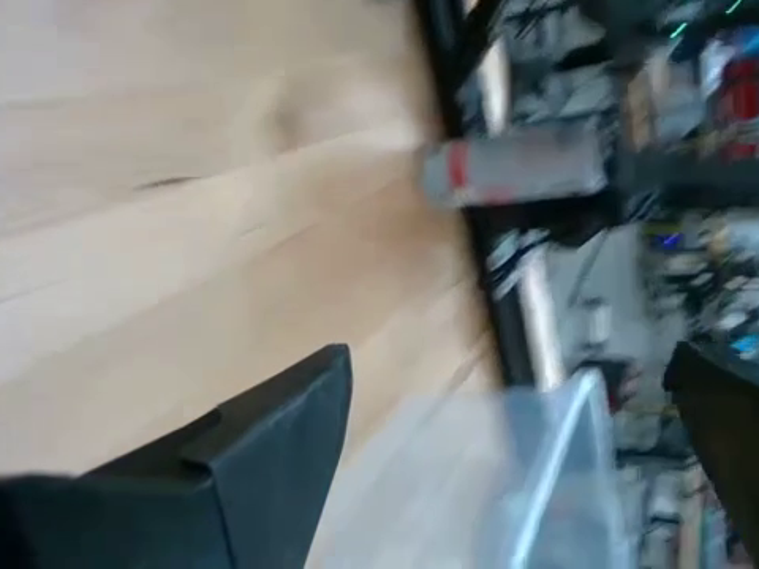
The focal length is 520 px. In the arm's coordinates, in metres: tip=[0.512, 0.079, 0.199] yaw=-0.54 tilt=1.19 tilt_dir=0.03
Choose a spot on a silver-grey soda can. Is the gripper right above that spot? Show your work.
Silver-grey soda can: at (533, 165)
Spot straight below the gripper: (22, 365)
Gap right in the image ~ 0.264 m
Gap up in the image ~ 0.156 m
Image right, in the arm's axes = (cos(yaw), sin(yaw)) = (cos(-0.54), sin(-0.54)) = (0.858, -0.514)
Image up, in the arm's axes = (-sin(yaw), cos(yaw)) = (0.514, 0.858)
Move = gap right * image right + gap up * image up = 0.264 * (0.858, -0.514) + 0.156 * (0.514, 0.858) = (0.307, -0.002) m
Goal = tip + move = (0.512, 0.079) + (0.307, -0.002) = (0.819, 0.077) m
Length of the move = sqrt(0.307**2 + (-0.002)**2) = 0.307 m
Lined up (within 0.02 m)? 0.307 >= 0.02, so no
